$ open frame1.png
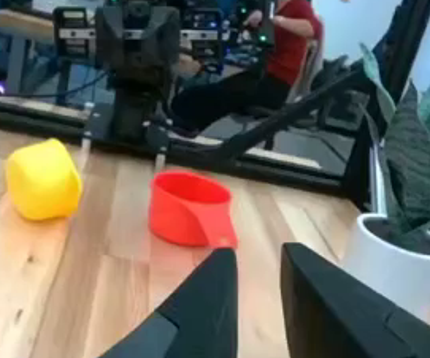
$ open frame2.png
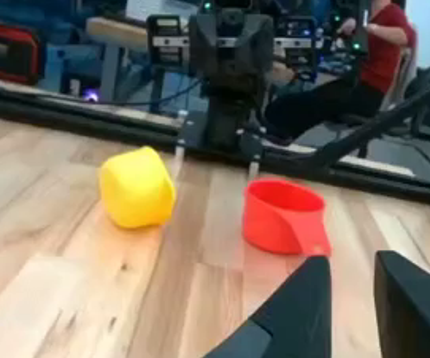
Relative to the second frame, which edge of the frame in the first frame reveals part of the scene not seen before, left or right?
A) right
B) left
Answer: A
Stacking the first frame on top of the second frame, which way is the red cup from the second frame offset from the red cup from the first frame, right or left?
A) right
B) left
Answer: A
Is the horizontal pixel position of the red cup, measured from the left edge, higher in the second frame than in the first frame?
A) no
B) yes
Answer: B
